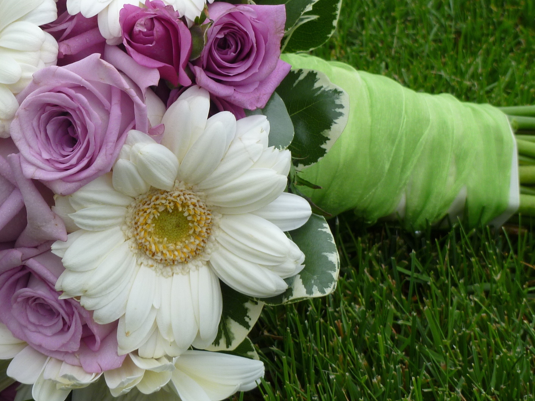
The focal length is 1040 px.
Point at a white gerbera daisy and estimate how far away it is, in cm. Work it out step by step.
Position in the image: (182, 227)
Opposite edges: (100, 322), (267, 121)
Apparent size = √((267 - 100)² + (322 - 121)²) = 261 px
True size ≈ 8.8 cm
Distance from the camera = focal length · true size / apparent size = 1040 · 8.8 / 261 = 35.1 cm
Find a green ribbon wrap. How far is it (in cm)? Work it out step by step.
Position in the image: (412, 155)
Opposite edges: (282, 58), (517, 190)
Apparent size = √((517 - 282)² + (190 - 58)²) = 270 px
True size ≈ 12.2 cm
Distance from the camera = focal length · true size / apparent size = 1040 · 12.2 / 270 = 47.0 cm
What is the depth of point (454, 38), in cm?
62.0
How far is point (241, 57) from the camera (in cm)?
35.9
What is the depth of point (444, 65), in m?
0.589
